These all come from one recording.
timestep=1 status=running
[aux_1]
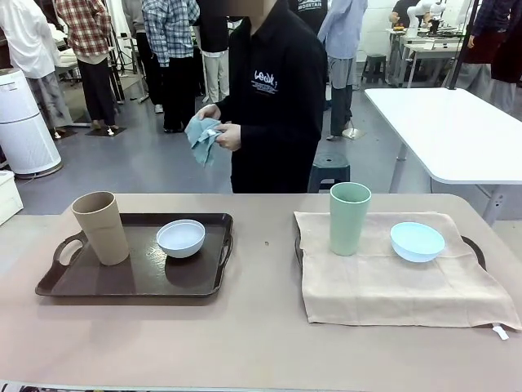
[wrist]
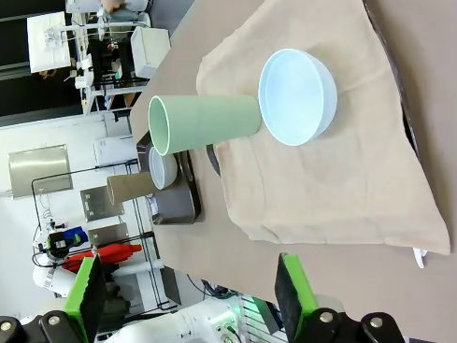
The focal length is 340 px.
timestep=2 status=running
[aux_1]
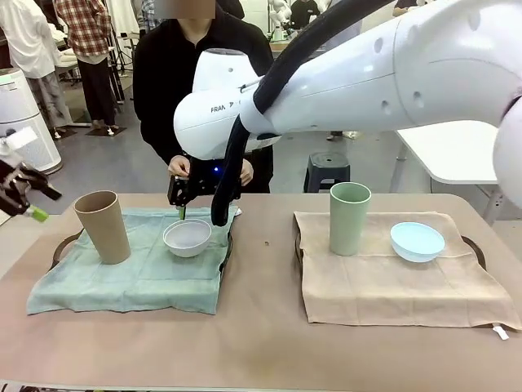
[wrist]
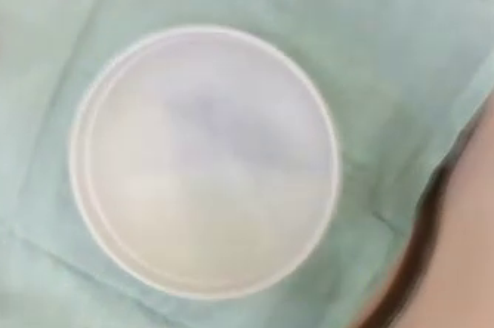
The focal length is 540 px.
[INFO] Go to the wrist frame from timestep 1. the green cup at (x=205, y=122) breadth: 0.072 metres
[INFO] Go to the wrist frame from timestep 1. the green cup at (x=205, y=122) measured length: 0.170 metres
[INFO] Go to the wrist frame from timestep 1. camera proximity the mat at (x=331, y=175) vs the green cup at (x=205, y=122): the mat
